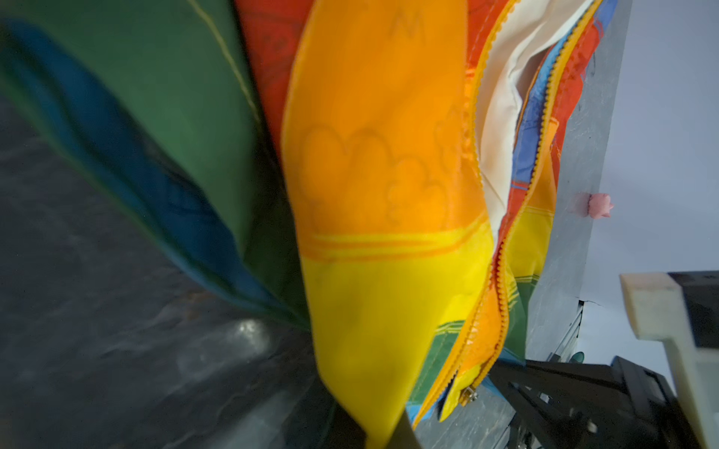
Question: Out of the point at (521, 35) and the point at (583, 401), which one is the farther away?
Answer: point at (583, 401)

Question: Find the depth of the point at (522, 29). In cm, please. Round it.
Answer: 11

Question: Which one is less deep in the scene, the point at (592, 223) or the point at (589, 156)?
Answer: point at (589, 156)

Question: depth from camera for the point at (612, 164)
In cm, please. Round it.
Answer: 50

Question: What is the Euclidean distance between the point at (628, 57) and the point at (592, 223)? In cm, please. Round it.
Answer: 29

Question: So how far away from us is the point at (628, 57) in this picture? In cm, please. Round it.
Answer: 46

